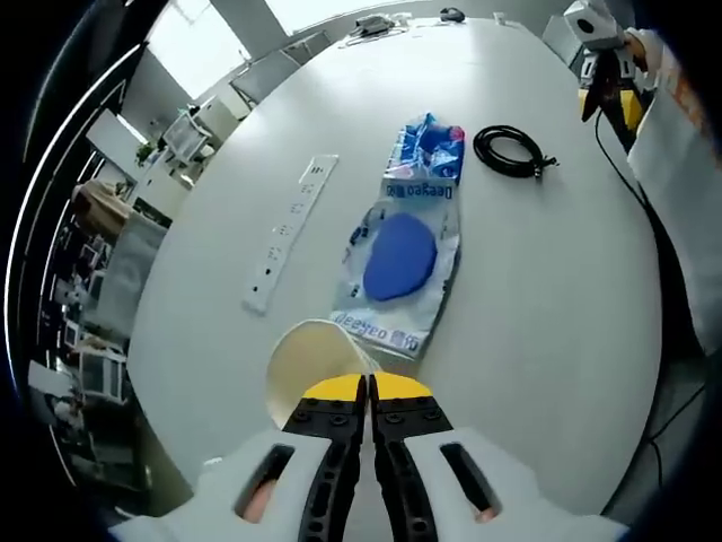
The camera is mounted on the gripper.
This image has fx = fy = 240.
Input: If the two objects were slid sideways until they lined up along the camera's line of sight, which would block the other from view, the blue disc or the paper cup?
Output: the paper cup
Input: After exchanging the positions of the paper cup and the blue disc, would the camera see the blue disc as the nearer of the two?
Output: yes
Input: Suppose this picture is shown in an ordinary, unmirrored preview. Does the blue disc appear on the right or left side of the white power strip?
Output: right
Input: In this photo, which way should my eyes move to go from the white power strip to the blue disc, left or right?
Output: right
